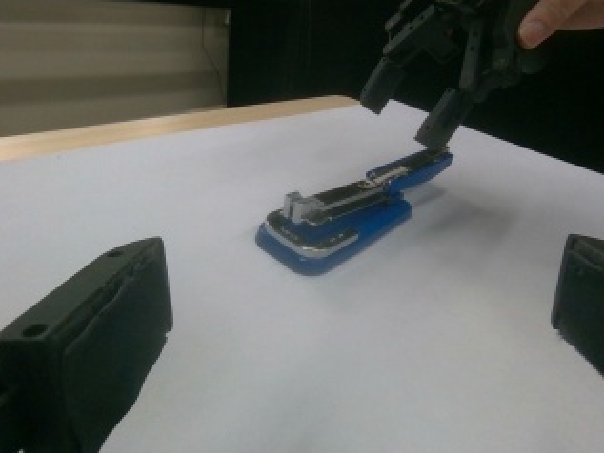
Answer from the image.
(1) Tell me the distance from the viewpoint to pixel <442, 415>.
Solution: 18.6 centimetres
(2) Of the two, pixel <542, 23> and pixel <164, 25>, which is closest to the camera?
Solution: pixel <542, 23>
(3) Are the camera and pixel <141, 23> separated by more than 70 centimetres?
Solution: yes
